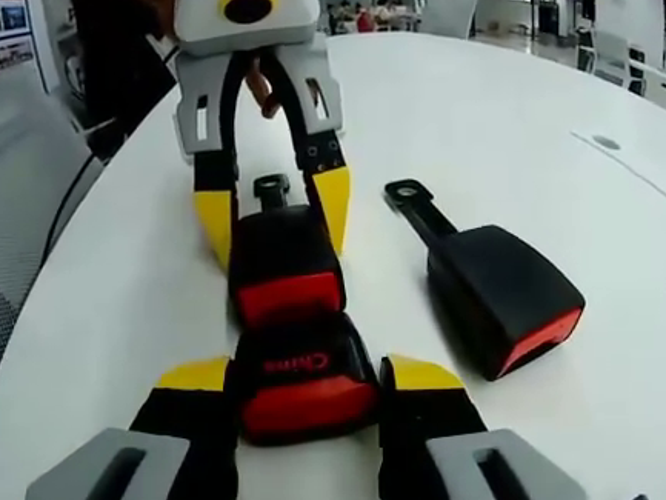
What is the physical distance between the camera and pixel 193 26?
113 millimetres

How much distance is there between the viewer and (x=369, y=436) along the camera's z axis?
110 mm

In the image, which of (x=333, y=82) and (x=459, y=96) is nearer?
(x=333, y=82)

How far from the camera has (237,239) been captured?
163 millimetres

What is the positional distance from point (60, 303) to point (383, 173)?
0.888 feet

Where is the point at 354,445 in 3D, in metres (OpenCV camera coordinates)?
(0.010, 0.074, 0.108)

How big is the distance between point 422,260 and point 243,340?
109 mm

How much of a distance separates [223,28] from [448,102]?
1.249 feet

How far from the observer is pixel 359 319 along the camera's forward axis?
155mm

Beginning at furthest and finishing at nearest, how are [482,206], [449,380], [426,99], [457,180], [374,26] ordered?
1. [374,26]
2. [426,99]
3. [457,180]
4. [482,206]
5. [449,380]

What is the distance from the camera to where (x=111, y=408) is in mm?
114

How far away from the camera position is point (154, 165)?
0.325 meters

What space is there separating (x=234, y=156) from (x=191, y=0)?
9.0cm

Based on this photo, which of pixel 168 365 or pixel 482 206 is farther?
pixel 482 206

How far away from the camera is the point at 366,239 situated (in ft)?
0.656

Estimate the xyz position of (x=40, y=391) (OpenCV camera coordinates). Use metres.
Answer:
(-0.156, 0.086, 0.112)

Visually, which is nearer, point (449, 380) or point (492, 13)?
point (449, 380)

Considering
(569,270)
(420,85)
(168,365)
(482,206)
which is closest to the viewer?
(168,365)

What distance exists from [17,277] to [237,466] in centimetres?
26.0

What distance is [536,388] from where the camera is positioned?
0.374 feet

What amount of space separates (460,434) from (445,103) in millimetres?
438

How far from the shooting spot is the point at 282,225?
0.543 feet

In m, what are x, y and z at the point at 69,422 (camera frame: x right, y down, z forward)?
(-0.124, 0.091, 0.103)
